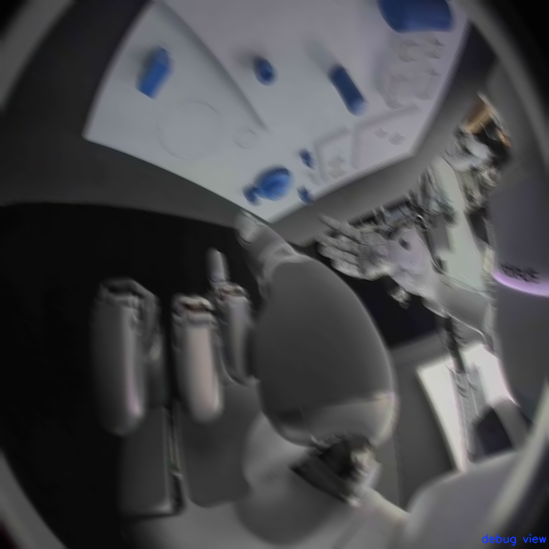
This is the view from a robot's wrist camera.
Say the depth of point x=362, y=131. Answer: ~0.196 metres
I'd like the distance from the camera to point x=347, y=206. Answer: ~0.529 metres
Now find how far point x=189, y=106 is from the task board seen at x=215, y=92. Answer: ~0.024 metres
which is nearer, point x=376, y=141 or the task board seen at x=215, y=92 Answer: The task board seen at x=215, y=92
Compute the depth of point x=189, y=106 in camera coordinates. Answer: ~0.106 metres
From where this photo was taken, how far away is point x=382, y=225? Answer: ~1.423 metres
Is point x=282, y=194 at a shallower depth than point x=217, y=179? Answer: No
